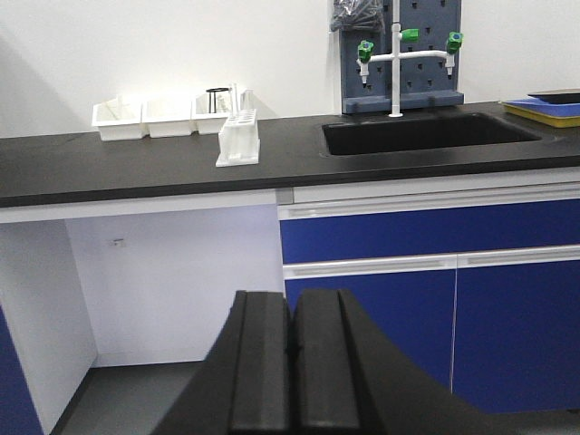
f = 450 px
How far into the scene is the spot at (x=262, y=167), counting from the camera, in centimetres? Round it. Roughly 101 centimetres.
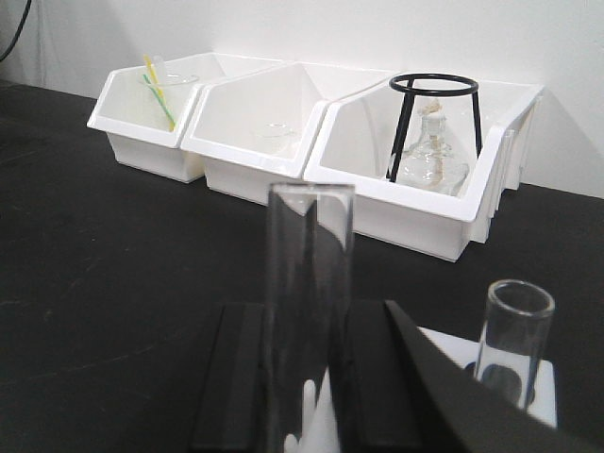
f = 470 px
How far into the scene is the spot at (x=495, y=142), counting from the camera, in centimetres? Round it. Roughly 36 centimetres.
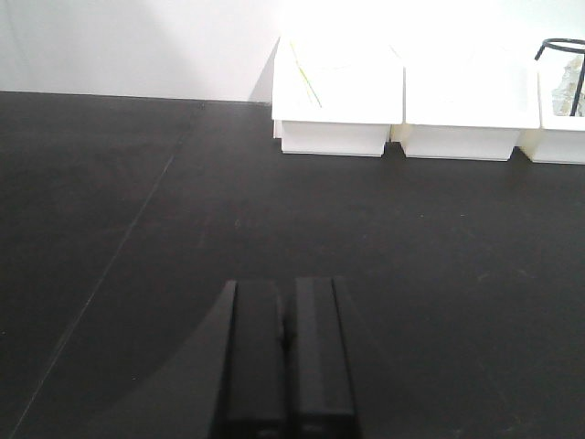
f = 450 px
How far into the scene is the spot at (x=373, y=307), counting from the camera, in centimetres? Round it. Roughly 34 centimetres.
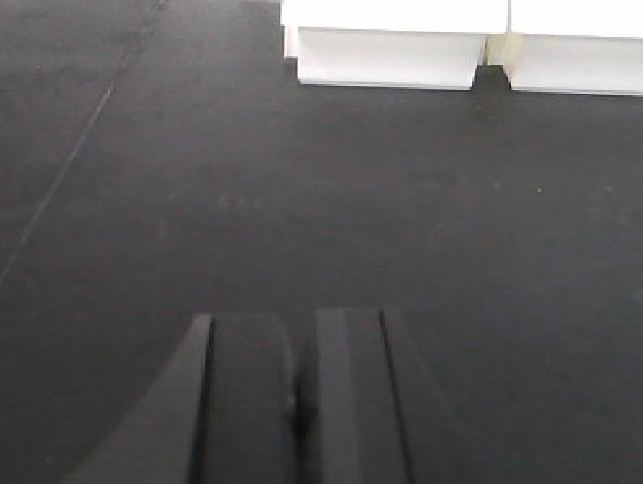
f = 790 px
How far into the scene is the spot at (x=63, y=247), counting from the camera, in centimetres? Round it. Roughly 40 centimetres.
